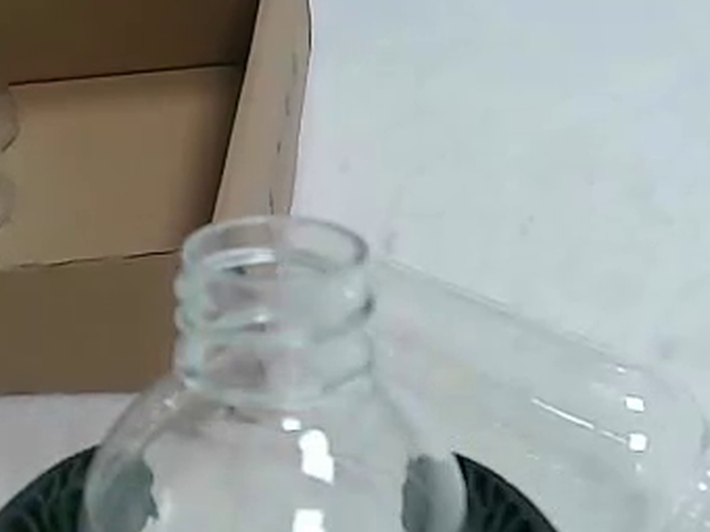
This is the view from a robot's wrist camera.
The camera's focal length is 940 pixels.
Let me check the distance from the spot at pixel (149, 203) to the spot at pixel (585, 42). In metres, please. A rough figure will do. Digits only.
0.16
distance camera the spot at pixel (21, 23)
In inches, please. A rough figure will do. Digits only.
13
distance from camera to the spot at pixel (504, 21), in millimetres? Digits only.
352
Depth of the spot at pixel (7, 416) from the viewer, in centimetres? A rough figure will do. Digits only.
25
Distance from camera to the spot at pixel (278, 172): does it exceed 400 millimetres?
no
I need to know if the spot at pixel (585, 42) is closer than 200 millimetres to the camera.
no
